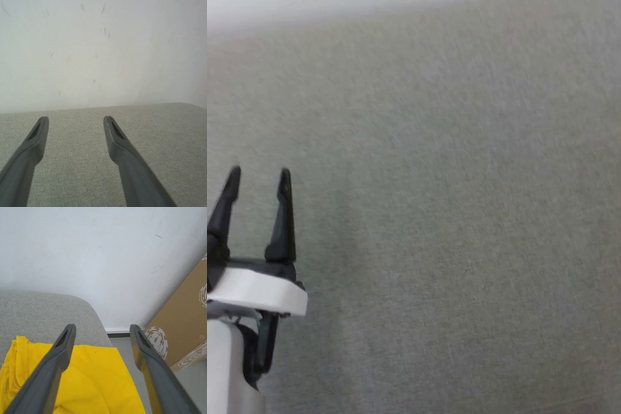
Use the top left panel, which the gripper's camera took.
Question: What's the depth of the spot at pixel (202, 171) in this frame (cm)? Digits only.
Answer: 24.4

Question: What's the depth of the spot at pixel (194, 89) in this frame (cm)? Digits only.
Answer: 78.7

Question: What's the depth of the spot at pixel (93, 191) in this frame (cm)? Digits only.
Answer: 17.5

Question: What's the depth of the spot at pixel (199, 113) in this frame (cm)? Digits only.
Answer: 44.2

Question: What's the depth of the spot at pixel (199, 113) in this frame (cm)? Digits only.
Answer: 44.3

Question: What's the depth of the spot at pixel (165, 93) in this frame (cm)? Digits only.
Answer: 71.1

